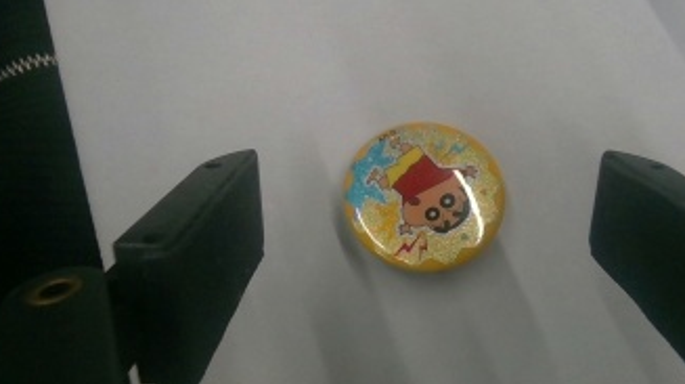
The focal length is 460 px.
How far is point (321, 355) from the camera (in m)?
0.119
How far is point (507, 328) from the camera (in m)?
0.122
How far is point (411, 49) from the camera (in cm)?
14.5
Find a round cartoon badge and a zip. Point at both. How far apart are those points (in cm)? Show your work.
Round cartoon badge: at (424, 179), depth ≈ 12.3 cm
Zip: at (34, 61), depth ≈ 14.4 cm
Gap across the image ≈ 12.7 cm
Depth gap = 14.4 - 12.3 = 2.1 cm
Straight-line distance = sqrt(gap across the image^2 + depth gap^2) = sqrt(12.7^2 + 2.1^2) = 12.9 cm
